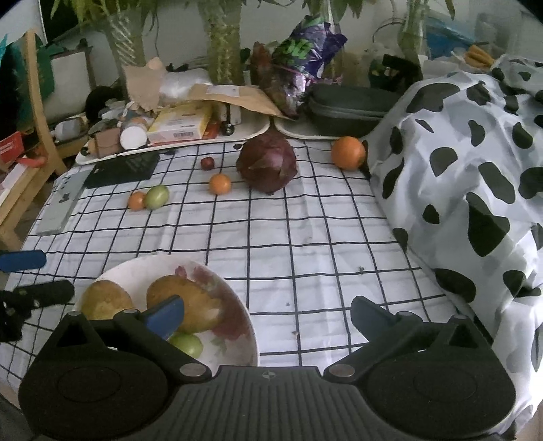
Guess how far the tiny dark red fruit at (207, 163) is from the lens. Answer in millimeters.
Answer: roughly 370 millimeters
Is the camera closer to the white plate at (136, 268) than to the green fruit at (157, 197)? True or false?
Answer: true
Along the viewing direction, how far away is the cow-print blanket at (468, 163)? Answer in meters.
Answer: roughly 0.256 meters
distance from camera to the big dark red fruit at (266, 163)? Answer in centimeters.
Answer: roughly 29.1 centimeters
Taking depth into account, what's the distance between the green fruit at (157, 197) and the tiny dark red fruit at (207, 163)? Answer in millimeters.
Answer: roughly 98 millimeters
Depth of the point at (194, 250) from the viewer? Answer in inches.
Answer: roughly 11.2 inches
